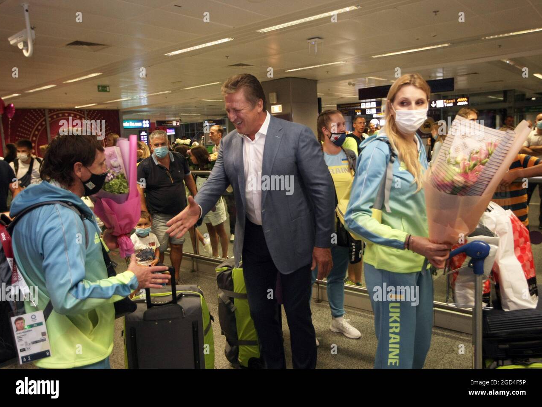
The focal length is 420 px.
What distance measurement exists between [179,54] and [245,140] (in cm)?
714

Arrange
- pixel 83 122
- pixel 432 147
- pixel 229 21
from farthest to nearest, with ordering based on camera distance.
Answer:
pixel 83 122
pixel 432 147
pixel 229 21

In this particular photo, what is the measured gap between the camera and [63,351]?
1.59 m

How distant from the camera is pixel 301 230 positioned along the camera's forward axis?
2.20 m

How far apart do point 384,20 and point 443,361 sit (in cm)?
556

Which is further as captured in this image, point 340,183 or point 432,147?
point 432,147

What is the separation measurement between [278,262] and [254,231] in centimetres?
23

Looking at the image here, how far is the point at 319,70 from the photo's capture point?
11493mm

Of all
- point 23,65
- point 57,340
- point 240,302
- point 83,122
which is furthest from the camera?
point 83,122

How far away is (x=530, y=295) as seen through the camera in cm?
188

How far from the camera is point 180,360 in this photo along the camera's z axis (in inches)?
88.7

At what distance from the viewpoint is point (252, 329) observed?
111 inches

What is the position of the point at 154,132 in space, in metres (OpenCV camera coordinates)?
(-1.27, -0.77, 4.55)

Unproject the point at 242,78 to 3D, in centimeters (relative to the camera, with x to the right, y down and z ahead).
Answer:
(-14, -63, 211)

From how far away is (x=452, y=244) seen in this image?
1546mm

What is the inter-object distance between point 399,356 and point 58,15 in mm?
6076

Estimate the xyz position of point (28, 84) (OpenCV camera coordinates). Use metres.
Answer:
(-6.93, -3.41, 11.92)

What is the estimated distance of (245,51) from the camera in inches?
341

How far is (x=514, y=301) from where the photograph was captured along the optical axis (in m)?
1.81

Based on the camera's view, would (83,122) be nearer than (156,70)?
No

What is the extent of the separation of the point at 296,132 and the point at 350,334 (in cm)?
184

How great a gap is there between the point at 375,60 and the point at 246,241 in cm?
928

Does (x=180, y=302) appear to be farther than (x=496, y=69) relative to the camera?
No
